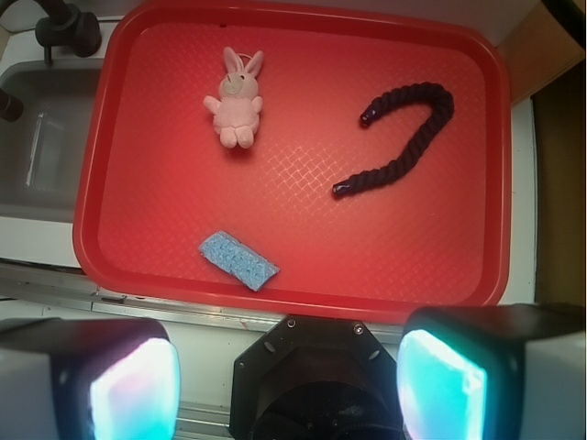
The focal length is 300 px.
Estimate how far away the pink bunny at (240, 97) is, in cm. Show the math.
Real span ≈ 5.2 cm
Opposite edges: (205, 97), (261, 98)
Span in the image = √((261 − 205)² + (98 − 97)²) = 56 px
Depth = focal length × real span ÷ span in the image = 300 × 5.2 ÷ 56 = 27.9 cm
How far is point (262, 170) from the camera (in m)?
0.296
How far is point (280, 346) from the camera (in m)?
0.255
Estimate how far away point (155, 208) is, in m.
0.295
